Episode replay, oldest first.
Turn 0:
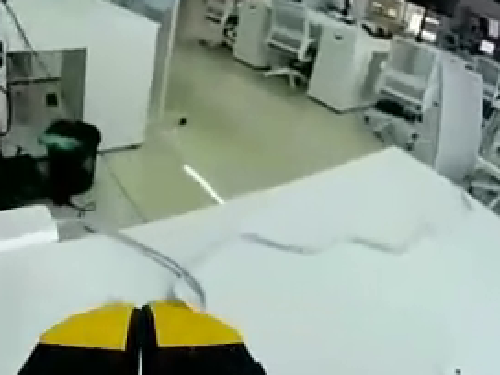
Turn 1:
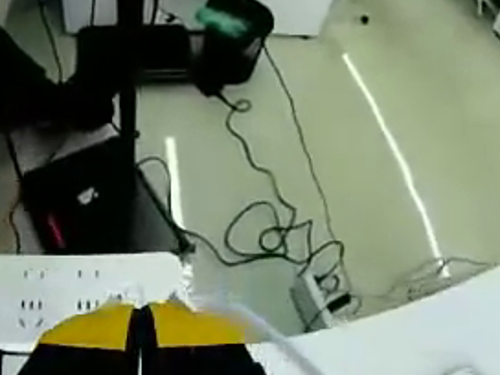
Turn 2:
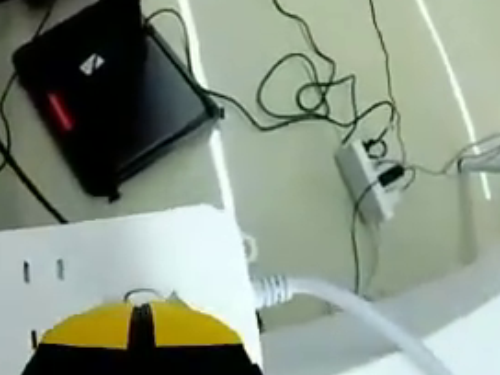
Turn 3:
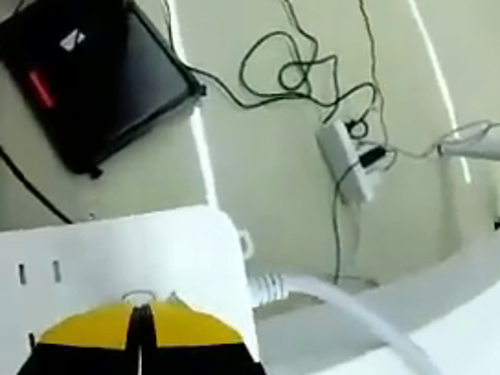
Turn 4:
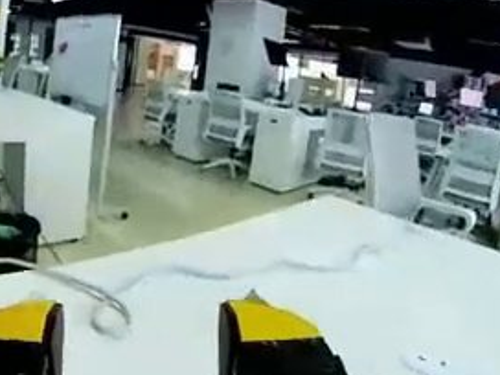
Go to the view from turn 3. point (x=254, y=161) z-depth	0.94 meters
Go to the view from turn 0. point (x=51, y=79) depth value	2.51 meters
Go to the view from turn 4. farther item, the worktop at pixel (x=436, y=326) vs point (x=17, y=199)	Point (x=17, y=199)
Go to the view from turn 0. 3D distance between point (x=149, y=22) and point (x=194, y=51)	2.64 meters
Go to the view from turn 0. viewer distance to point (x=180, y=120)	2.69 meters
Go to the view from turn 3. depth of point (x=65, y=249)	0.12 meters
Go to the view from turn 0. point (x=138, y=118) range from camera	2.11 meters
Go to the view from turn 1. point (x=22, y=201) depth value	1.00 meters
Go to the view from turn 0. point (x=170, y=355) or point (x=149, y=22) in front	Point (x=170, y=355)
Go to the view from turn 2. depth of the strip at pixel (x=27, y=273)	0.11 meters
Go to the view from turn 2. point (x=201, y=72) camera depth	0.96 meters
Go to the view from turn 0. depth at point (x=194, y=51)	4.36 meters
